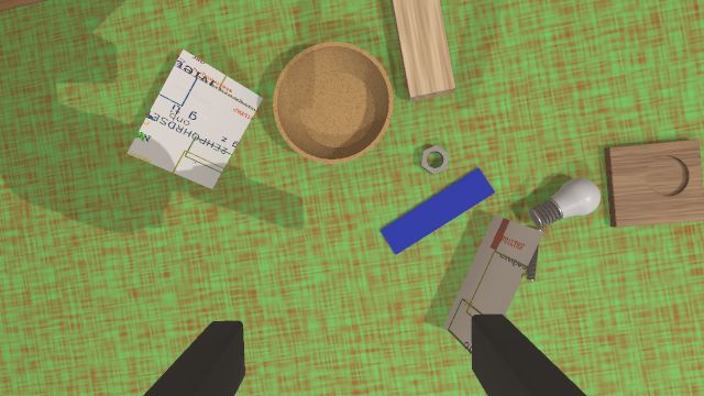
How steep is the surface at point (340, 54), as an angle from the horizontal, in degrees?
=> 70 deg
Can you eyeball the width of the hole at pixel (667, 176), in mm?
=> 29 millimetres
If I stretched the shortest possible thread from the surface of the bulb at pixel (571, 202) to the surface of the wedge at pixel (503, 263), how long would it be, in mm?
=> 9 millimetres
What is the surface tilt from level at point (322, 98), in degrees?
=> 0 deg
